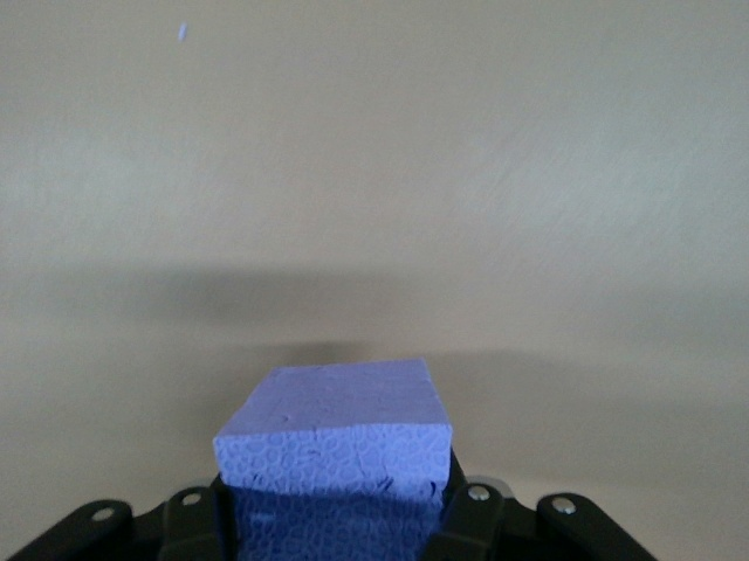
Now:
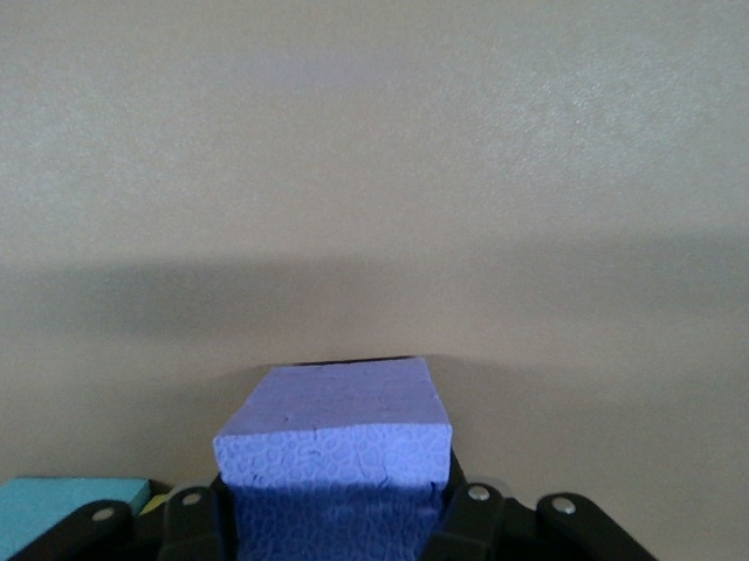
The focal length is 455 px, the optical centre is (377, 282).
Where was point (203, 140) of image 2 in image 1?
[110, 386]
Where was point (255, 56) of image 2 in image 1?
[146, 340]
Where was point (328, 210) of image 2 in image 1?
[186, 439]
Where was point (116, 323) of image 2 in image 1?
[45, 493]
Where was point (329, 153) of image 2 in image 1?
[188, 404]
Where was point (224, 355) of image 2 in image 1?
hidden
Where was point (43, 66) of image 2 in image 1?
[18, 331]
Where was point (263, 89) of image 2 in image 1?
[150, 360]
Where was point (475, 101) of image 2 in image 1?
hidden
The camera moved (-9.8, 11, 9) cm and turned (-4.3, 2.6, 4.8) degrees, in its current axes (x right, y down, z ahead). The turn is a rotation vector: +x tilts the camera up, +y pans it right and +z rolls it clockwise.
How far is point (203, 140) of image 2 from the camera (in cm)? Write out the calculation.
In image 1: (110, 386)
Lens distortion: small
Without the rotation = (110, 386) rotated by (4.3, -2.6, -4.8) degrees = (95, 376)
Disparity in y = 376 - 140 = 236 px
Pixels from centre = 376 - 282 = 94 px
Depth = (focal length * move down - pixels from centre * move ahead) / disparity = (455 * 11 - 94 * 9) / 236 = (5005 - 846) / 236 = 4159 / 236 = 17.6 cm
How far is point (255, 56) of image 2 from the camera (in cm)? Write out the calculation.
In image 1: (146, 340)
Lens distortion: small
Without the rotation = (146, 340) rotated by (4.3, -2.6, -4.8) degrees = (126, 327)
Disparity in y = 327 - 56 = 271 px
Pixels from centre = 327 - 282 = 45 px
Depth = (focal length * move down - pixels from centre * move ahead) / disparity = (455 * 11 - 45 * 9) / 271 = (5005 - 405) / 271 = 4600 / 271 = 17.0 cm
